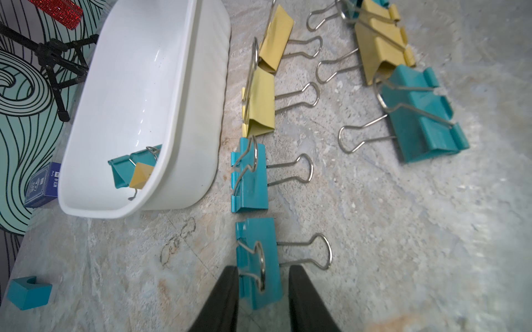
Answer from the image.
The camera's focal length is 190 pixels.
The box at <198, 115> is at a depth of 14.9 cm.
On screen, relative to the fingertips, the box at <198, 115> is higher.
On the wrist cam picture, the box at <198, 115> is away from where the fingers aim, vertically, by 5.7 cm up.
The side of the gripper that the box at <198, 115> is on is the left.
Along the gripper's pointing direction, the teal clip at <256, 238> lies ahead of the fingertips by 2.7 cm.
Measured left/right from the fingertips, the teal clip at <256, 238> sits 0.4 cm to the left.
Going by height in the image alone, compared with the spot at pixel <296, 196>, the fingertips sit lower.
